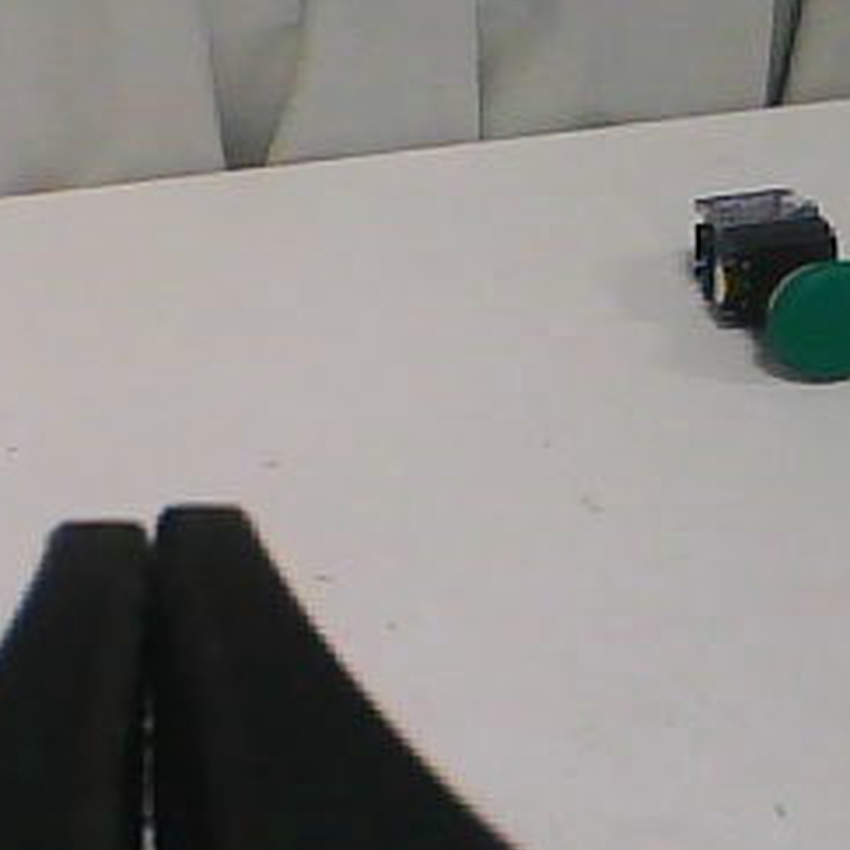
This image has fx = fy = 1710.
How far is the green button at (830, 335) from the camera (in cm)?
52.0
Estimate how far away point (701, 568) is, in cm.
44.1
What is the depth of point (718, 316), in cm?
55.4
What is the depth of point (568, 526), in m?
0.461
